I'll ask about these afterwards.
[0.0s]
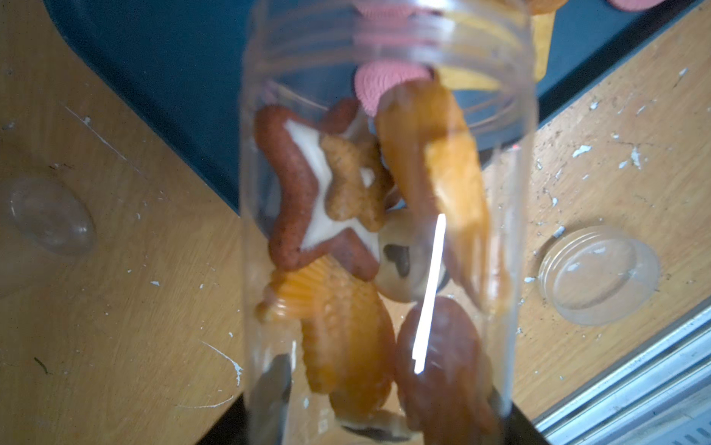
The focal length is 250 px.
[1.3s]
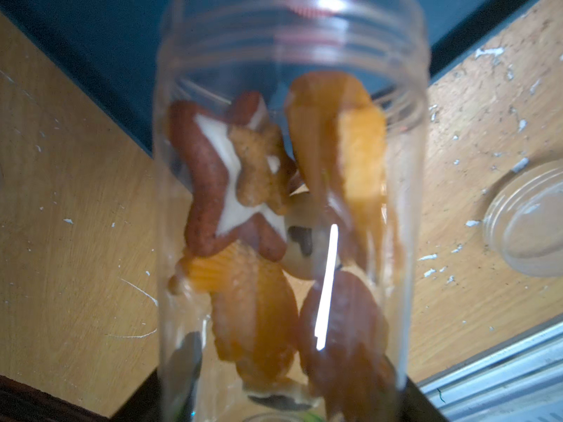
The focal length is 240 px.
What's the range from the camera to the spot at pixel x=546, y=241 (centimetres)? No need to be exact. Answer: 15 cm
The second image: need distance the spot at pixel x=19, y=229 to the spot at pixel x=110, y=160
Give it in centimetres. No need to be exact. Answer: 11 cm
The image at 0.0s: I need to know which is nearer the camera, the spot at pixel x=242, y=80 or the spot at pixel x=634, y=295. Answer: The spot at pixel x=242, y=80
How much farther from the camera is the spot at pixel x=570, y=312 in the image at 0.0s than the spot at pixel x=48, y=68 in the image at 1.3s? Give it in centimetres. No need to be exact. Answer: 6 cm
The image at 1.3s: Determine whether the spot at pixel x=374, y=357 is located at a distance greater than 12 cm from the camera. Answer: No
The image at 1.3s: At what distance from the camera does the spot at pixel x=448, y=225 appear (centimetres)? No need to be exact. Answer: 16 cm
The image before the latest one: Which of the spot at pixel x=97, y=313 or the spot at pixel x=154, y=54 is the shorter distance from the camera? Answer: The spot at pixel x=154, y=54
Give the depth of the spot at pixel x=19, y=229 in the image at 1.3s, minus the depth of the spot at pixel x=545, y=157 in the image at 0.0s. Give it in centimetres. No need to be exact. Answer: 3 cm
